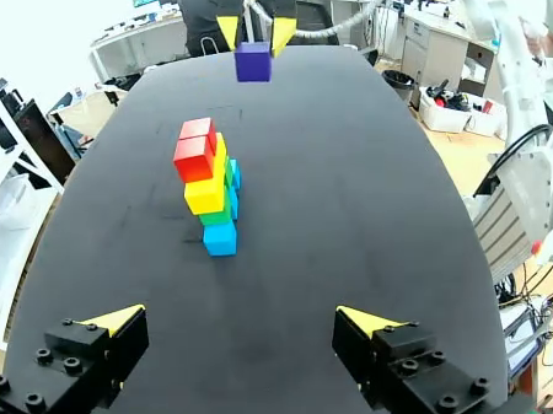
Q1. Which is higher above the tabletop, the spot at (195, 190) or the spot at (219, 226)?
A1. spot at (195, 190)

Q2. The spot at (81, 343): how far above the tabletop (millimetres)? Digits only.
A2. 195

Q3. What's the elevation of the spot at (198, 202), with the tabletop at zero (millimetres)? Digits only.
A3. 79

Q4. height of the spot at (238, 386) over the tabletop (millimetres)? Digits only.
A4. 0

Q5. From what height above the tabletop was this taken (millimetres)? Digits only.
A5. 256

